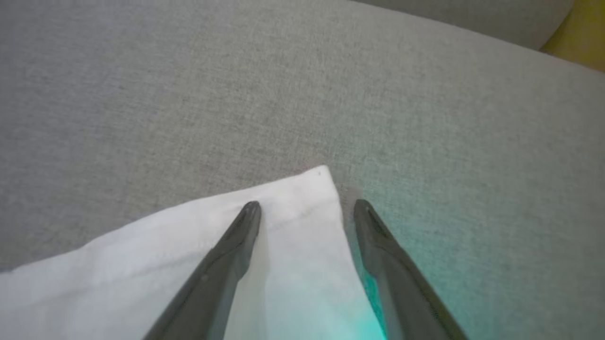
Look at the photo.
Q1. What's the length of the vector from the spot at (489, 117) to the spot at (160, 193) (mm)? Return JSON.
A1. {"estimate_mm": 171}

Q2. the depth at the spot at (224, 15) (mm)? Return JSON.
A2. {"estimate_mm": 139}

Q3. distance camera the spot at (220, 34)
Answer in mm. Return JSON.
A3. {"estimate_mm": 133}

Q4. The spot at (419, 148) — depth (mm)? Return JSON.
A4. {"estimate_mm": 115}

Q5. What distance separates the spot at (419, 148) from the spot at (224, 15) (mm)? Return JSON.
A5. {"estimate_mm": 137}

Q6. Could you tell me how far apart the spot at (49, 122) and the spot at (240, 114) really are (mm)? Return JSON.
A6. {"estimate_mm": 98}

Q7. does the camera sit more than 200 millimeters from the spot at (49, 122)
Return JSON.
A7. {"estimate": false}

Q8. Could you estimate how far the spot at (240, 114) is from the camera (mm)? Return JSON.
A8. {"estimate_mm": 116}

